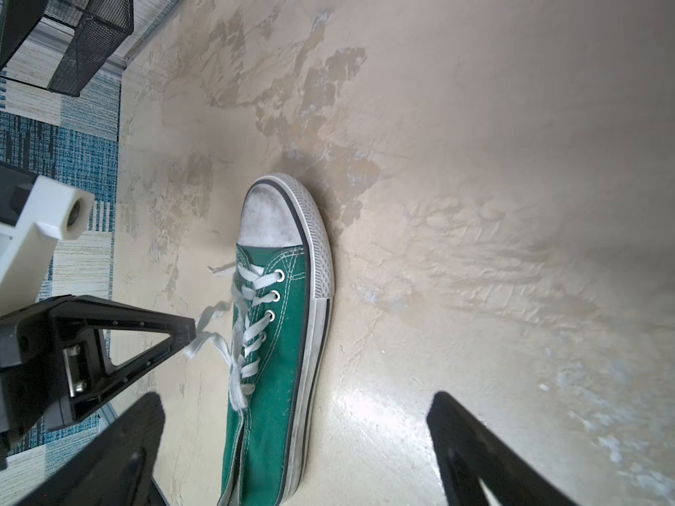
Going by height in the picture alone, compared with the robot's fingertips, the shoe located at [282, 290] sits higher.
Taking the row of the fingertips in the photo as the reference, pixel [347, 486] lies below it.
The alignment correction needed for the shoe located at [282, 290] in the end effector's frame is 0.8cm to the left and 3.8cm down.
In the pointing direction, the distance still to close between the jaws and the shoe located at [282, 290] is 12.1cm.
